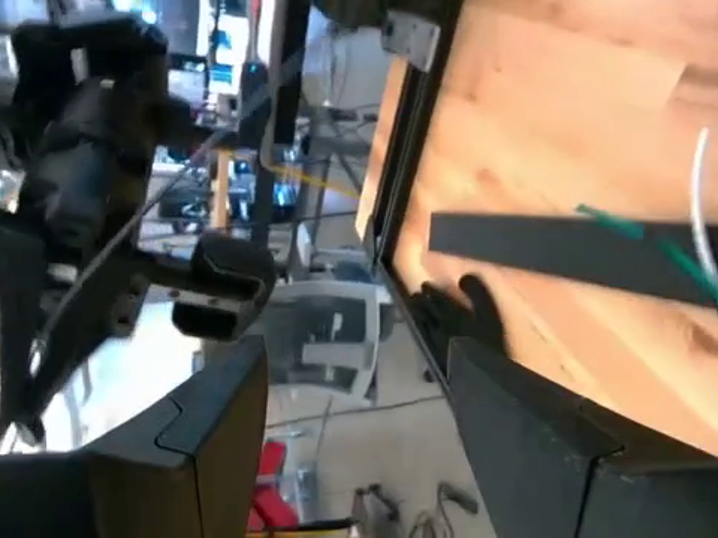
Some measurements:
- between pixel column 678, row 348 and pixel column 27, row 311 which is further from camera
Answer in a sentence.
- Measured from the camera, the farther of pixel column 678, row 348 and pixel column 27, row 311 is pixel column 678, row 348.
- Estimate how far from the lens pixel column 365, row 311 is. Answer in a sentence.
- The camera sees pixel column 365, row 311 at a depth of 179.3 centimeters.
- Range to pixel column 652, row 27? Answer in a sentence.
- Relative to the camera, pixel column 652, row 27 sits at a depth of 34.6 centimeters.
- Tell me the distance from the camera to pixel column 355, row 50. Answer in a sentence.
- Pixel column 355, row 50 appears at a camera distance of 336.8 centimeters.
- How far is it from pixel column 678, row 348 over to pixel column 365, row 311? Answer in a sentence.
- distance from pixel column 678, row 348 to pixel column 365, row 311 is roughly 148.2 centimeters
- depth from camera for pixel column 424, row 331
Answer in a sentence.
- The depth at pixel column 424, row 331 is 62.8 centimeters.
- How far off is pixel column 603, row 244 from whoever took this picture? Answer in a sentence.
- From where the picture was taken, pixel column 603, row 244 is about 38.0 centimeters away.
